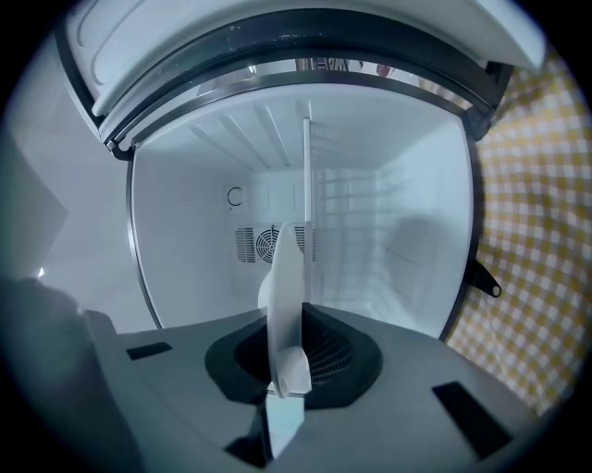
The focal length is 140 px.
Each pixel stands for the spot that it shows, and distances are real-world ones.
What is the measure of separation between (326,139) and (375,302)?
13.94 inches

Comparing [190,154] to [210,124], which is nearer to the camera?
[210,124]

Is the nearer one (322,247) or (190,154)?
(190,154)

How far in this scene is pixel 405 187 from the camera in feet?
0.613

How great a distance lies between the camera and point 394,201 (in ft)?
0.732

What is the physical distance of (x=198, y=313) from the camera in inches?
8.95

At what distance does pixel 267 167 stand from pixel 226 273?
0.276 m

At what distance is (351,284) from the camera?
316mm

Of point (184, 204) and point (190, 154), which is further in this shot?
point (184, 204)

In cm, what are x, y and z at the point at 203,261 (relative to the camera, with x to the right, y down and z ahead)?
(-19.2, 5.3, 25.9)

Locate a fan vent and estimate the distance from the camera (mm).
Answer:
(266, 243), 317 mm

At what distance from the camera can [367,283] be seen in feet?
1.017

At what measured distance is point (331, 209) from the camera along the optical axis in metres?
0.294

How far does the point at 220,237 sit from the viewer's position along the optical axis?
1.040 ft

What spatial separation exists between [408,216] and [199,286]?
0.402m

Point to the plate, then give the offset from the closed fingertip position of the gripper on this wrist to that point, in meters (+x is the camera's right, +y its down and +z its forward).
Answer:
[285, 287], offset (0.000, -0.018, -0.014)

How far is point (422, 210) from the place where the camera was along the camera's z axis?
0.155m

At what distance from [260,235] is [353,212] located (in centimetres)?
21.5

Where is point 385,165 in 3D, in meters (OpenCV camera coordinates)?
(0.176, -0.138, 0.231)
